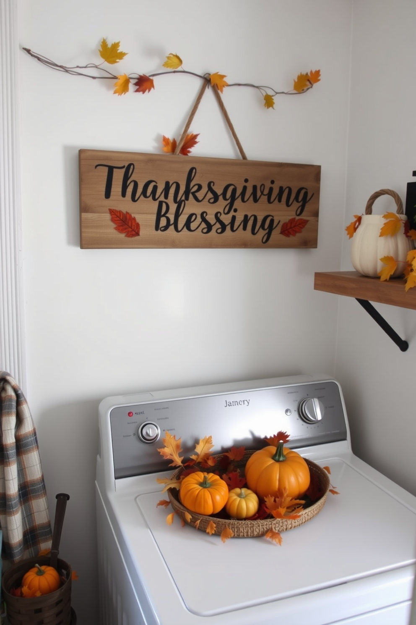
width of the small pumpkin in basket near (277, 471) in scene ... 0.5ft
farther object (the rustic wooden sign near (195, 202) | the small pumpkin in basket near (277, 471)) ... The rustic wooden sign
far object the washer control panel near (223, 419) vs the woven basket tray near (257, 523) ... The washer control panel
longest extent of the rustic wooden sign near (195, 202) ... 2.2ft
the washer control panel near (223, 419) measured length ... 2.1ft
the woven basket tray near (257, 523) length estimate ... 1.1ft
